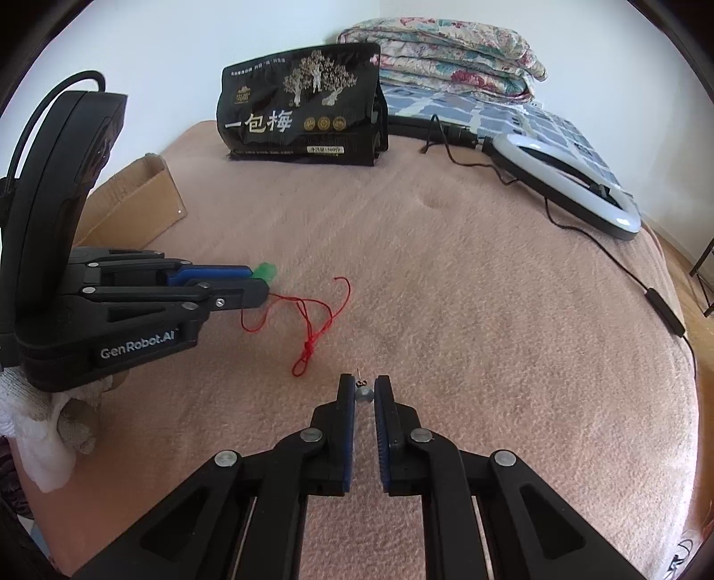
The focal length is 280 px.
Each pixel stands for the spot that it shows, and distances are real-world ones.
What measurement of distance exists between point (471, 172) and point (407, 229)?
0.156m

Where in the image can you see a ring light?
(567, 183)

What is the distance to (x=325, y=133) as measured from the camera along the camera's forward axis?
26.7cm

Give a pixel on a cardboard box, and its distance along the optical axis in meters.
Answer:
(134, 205), 0.190 meters

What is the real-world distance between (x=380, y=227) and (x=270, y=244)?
9.1 centimetres

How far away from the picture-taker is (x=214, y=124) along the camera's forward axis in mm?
461

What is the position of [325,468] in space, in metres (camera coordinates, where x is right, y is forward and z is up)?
(-0.009, 0.068, -0.045)

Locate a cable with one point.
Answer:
(661, 308)

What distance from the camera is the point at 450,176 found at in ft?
0.900

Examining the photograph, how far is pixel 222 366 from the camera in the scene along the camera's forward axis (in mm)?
149

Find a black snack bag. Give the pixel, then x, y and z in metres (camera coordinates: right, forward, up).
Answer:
(304, 118), at (-0.064, 0.265, 0.226)

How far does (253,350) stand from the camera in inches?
6.13

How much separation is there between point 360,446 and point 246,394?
2.69 inches

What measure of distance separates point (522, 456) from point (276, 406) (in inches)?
5.36

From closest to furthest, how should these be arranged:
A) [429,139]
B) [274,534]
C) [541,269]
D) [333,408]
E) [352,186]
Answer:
[274,534]
[333,408]
[541,269]
[352,186]
[429,139]

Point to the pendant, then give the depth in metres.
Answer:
(264, 270), 0.174 metres

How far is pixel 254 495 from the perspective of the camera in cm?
6.1

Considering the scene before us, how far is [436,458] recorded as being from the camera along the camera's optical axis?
0.065 m

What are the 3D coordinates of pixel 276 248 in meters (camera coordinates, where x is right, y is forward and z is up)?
(-0.065, 0.208, 0.048)

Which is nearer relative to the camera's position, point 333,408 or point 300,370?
point 333,408

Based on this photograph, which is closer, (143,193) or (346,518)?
(346,518)

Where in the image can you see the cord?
(309, 347)

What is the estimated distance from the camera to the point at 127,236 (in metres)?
0.201
